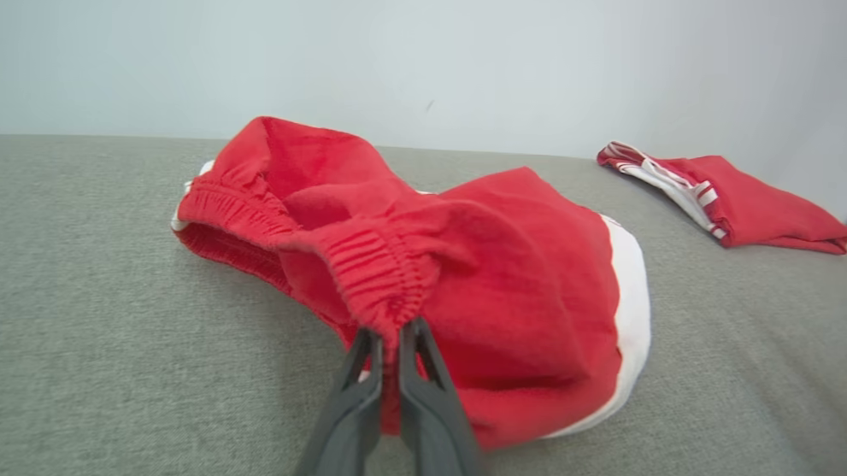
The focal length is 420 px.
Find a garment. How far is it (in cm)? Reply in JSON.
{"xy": [744, 211], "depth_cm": 34.9}
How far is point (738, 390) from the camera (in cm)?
21.9
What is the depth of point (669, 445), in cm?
18.7
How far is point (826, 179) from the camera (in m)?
0.849
